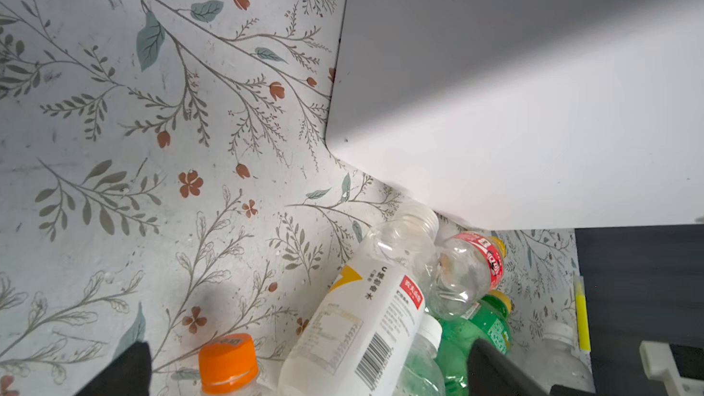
If depth keying removed only the more distant of the orange cap @ (228, 367) and the green bottle @ (481, 323), would the green bottle @ (481, 323) stay in the picture?
no
In a depth map where nearer surfaces are rendered brighter, which of the green bottle @ (481, 323) or the orange cap @ (228, 367) would appear brighter?
the orange cap
Which direction word would guide someone correctly about where the orange cap @ (228, 367) is relative to the green bottle @ (481, 323), right or left?
left
Were the white-capped bottle @ (344, 363) swapped with the green bottle @ (481, 323), would the white-capped bottle @ (344, 363) move toward the left side of the frame?
no
Suppose a light puff of air blows the orange cap @ (228, 367) slightly toward the camera's right. Do the orange cap @ (228, 367) and the white-capped bottle @ (344, 363) end up closer together or further apart?
closer together
